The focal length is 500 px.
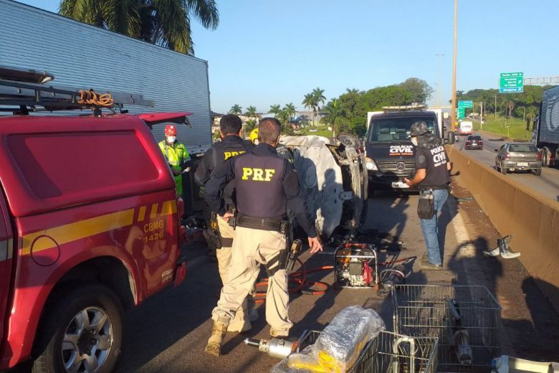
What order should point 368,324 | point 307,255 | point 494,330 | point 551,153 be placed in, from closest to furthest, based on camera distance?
point 368,324 < point 494,330 < point 307,255 < point 551,153

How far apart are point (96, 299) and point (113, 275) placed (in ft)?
1.12

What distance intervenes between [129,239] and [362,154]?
6.19 meters

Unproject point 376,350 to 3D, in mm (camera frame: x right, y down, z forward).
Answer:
(567, 957, 2939)

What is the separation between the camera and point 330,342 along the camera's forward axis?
280cm

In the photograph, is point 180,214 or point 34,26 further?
point 34,26

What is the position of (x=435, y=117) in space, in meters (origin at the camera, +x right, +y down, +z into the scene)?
(4.57, -2.03, 14.76)

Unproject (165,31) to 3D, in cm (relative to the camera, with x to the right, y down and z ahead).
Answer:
(-495, -673, 2192)

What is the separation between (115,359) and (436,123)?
496 inches

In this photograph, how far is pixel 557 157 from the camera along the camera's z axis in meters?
25.7

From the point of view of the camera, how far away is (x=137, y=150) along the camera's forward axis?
4.15 m

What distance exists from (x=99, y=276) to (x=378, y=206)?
9.49m

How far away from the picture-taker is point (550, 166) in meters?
27.2

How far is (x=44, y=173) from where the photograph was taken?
328 centimetres

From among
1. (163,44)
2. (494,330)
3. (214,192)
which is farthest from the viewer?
(163,44)

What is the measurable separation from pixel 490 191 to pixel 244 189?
8155mm

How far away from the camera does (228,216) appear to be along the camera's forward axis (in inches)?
175

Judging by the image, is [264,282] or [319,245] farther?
[264,282]

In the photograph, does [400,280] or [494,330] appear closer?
[494,330]

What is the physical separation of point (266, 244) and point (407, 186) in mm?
9375

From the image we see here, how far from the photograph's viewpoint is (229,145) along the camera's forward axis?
16.6 ft

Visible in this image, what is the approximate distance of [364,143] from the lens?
15.4 metres

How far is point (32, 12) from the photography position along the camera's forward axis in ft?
26.0
